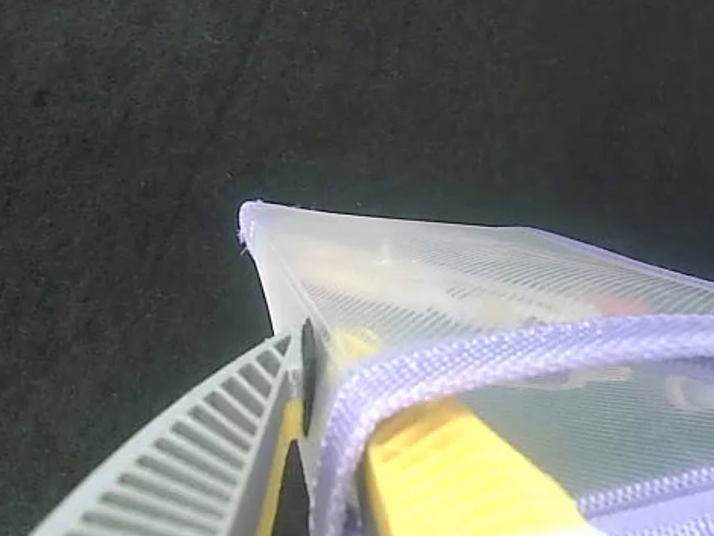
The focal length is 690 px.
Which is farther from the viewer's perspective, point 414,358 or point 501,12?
point 501,12

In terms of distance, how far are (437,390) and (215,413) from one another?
0.111ft

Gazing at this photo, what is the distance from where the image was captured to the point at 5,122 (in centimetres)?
28.0

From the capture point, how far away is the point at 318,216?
0.285m

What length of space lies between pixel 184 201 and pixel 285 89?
64 millimetres

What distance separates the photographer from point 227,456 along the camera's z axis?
9.8 centimetres

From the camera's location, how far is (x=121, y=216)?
0.285 metres

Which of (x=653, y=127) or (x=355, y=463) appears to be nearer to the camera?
(x=355, y=463)

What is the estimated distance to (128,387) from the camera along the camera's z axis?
285 mm

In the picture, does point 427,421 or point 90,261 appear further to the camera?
point 90,261

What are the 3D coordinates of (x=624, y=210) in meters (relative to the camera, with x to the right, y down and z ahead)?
(0.123, -0.026, 0.312)

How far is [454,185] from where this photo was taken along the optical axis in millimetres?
302

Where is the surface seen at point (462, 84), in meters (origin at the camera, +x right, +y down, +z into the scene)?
(0.047, -0.081, 0.303)

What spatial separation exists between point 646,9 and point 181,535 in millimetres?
315

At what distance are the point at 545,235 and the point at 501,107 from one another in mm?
61

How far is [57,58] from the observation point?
0.926 ft

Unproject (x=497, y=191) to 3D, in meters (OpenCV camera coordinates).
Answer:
(0.062, -0.034, 0.305)

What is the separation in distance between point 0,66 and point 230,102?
90 mm

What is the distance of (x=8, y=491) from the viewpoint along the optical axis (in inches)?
10.97

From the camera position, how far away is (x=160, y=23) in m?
0.288
